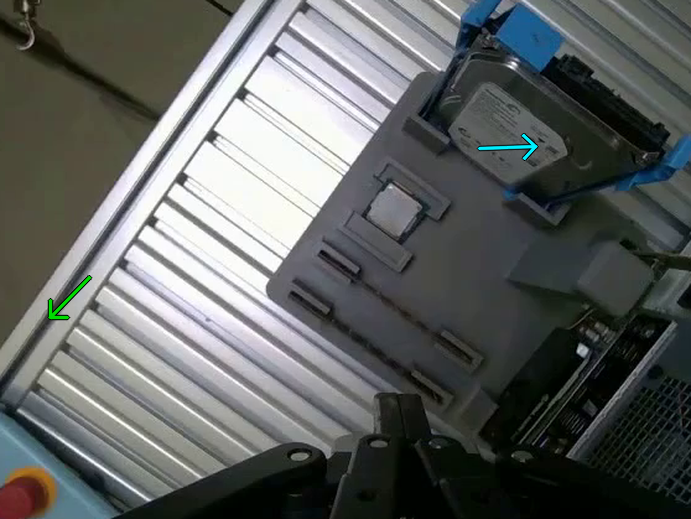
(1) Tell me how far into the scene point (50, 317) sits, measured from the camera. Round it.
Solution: Approximately 15 inches
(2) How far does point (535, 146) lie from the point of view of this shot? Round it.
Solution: Approximately 11 inches
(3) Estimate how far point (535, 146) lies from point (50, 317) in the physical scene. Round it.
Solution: Approximately 15 inches
